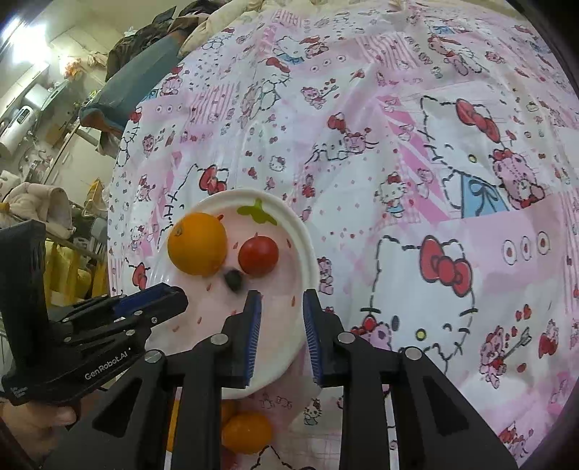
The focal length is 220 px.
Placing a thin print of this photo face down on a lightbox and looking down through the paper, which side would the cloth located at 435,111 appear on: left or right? left
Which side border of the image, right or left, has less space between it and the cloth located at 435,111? right
